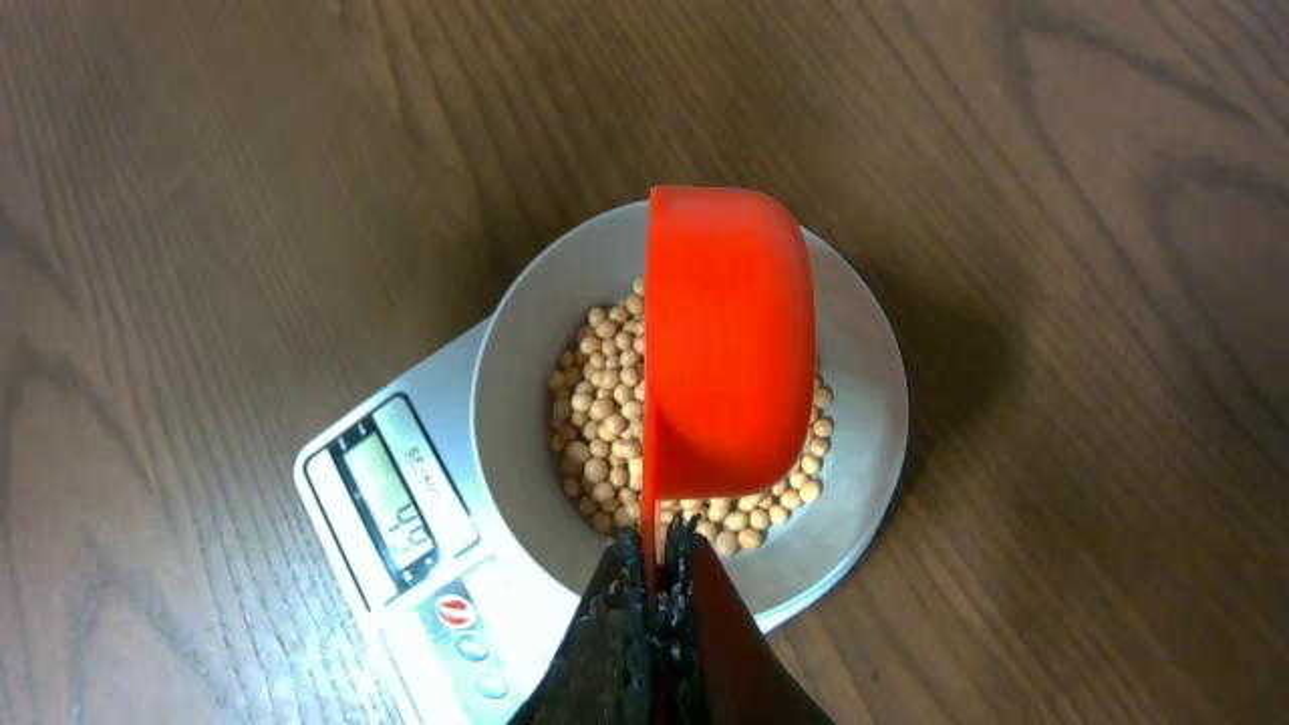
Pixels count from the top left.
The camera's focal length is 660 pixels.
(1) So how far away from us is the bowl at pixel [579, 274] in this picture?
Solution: Around 206 millimetres
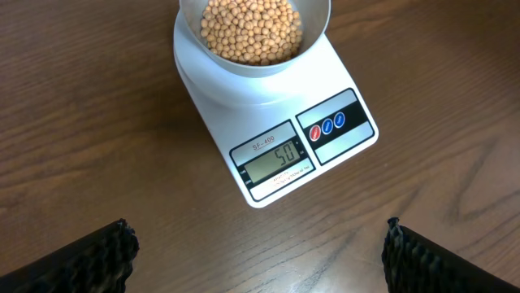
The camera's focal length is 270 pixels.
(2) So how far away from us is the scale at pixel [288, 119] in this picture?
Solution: Around 257 millimetres
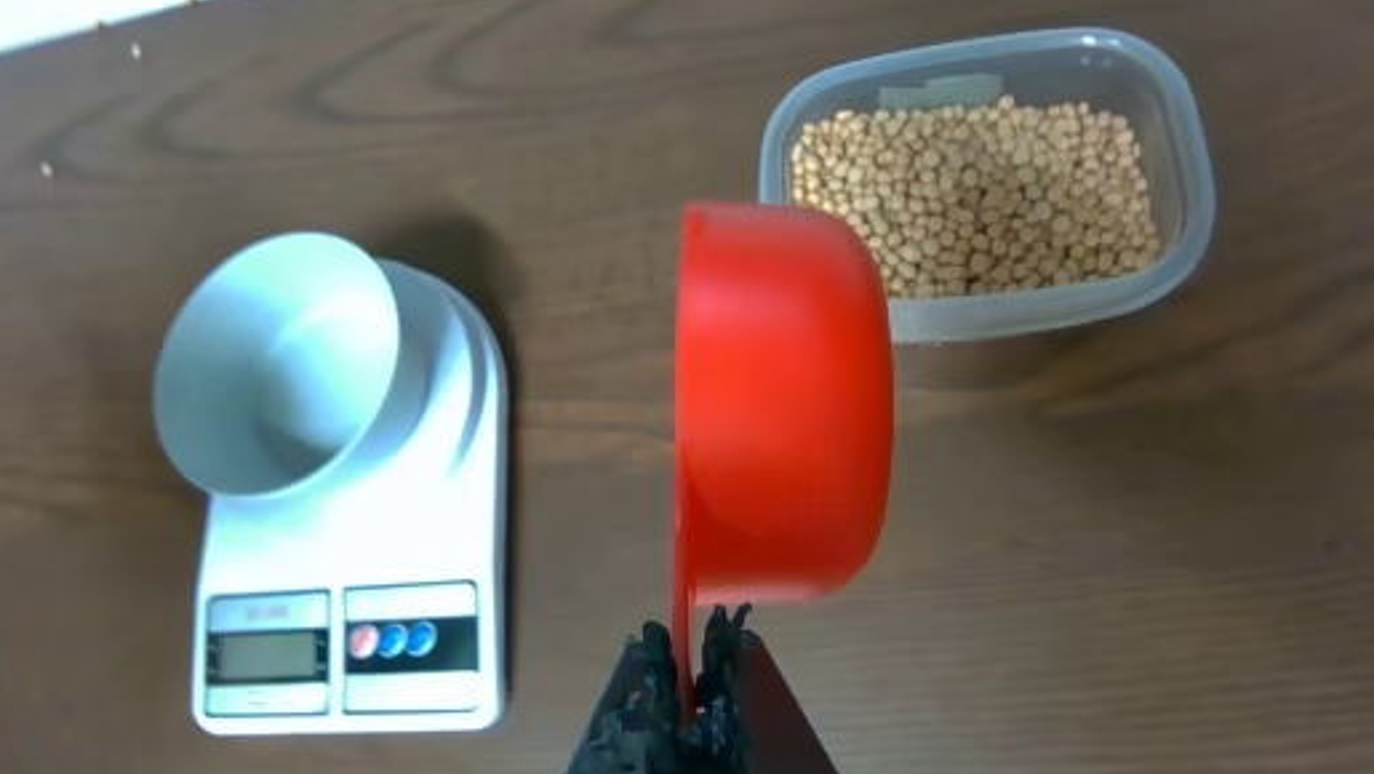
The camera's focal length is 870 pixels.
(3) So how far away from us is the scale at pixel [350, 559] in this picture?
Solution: Around 396 millimetres
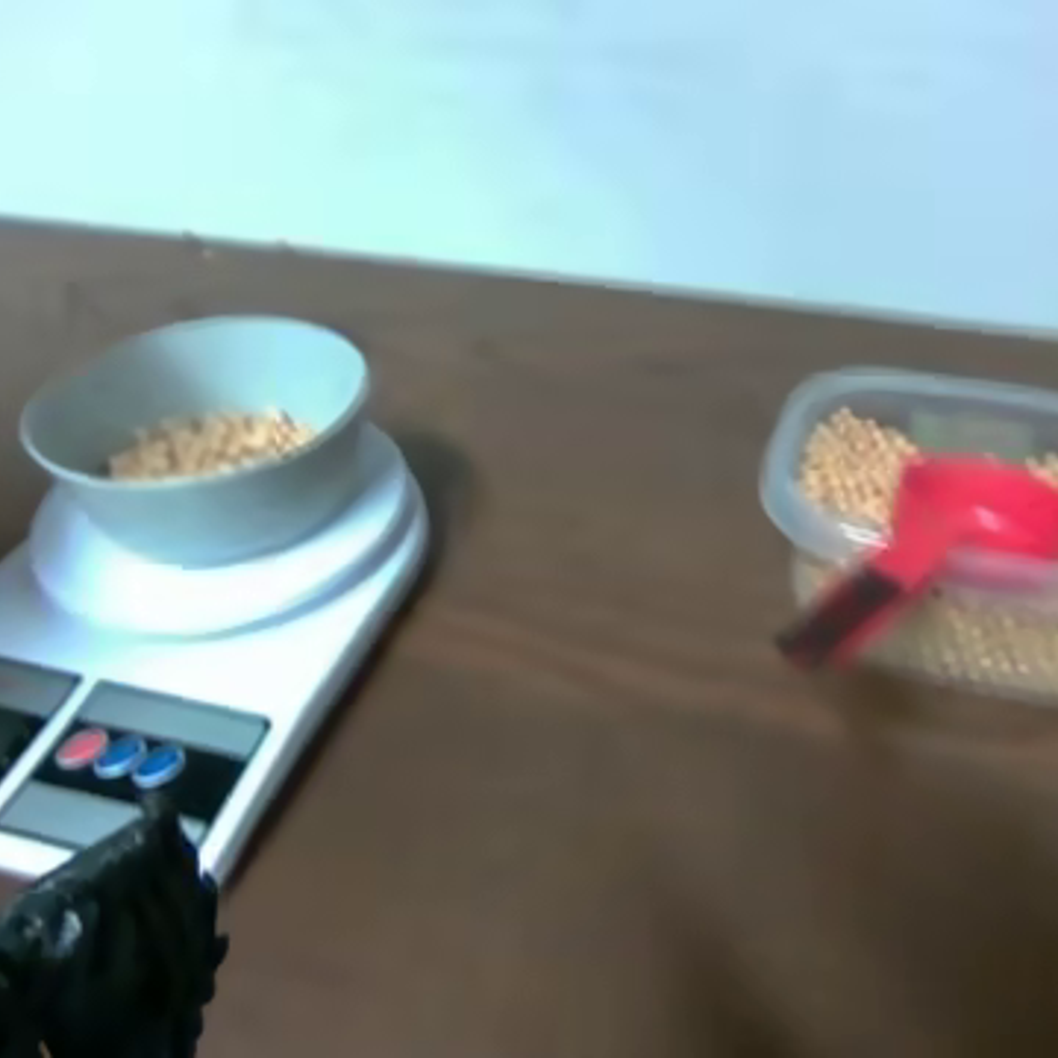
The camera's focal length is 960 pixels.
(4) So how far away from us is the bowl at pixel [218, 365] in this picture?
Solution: Around 397 millimetres
